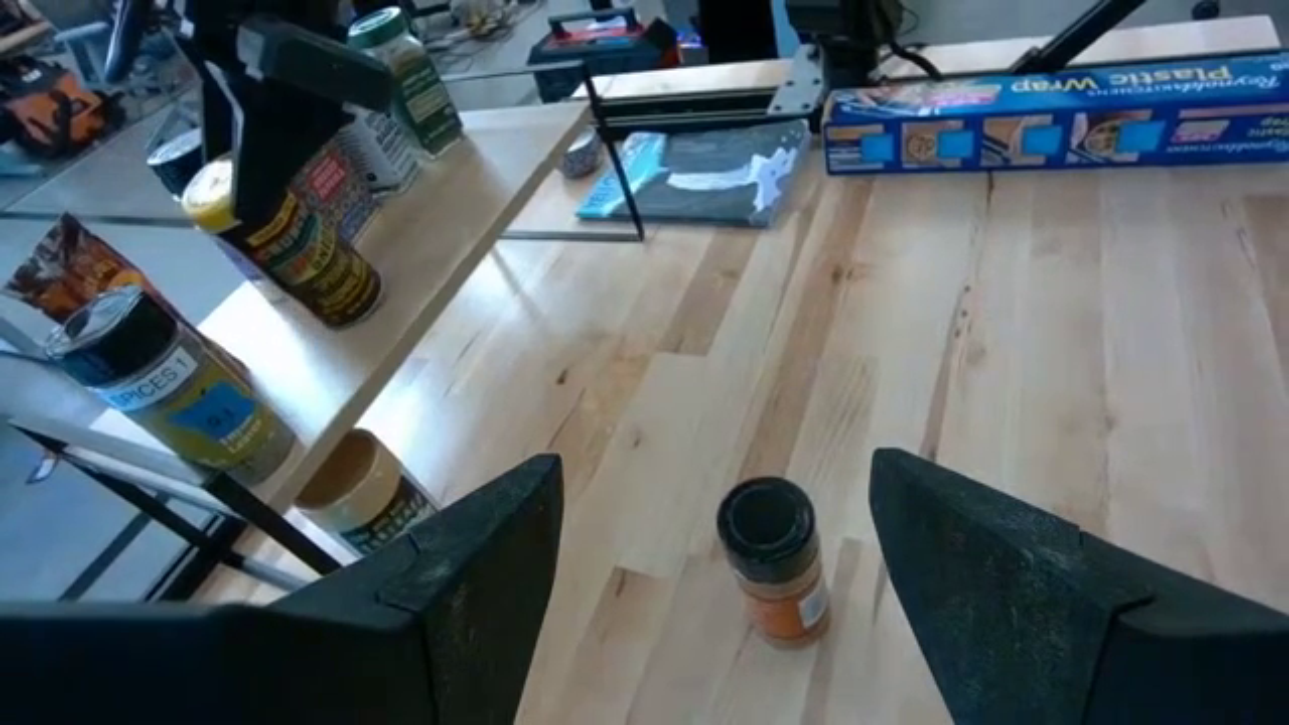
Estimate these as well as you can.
From where this photo was taken, how far away is the jar, in inches? Return JSON.
Answer:
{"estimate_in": 14.2}
Does the dark lid stretch wider than 4 inches? Return JSON.
Answer:
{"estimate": false}
Estimate how far the dark lid @ (772,558) lies from the jar @ (299,240) in the physical scene. Report lengths in inches. Return JSON.
Answer:
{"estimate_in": 11.9}
Checking: how far is the dark lid from my camera right now, in inches? Return JSON.
Answer:
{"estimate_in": 11.2}
